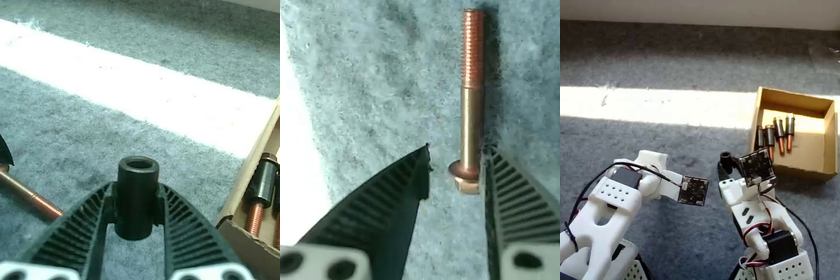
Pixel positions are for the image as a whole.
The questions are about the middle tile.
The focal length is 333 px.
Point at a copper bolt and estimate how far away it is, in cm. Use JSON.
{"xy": [470, 95], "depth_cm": 13.3}
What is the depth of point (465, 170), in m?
0.14
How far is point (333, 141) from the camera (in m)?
0.19
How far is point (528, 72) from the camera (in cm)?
12.7
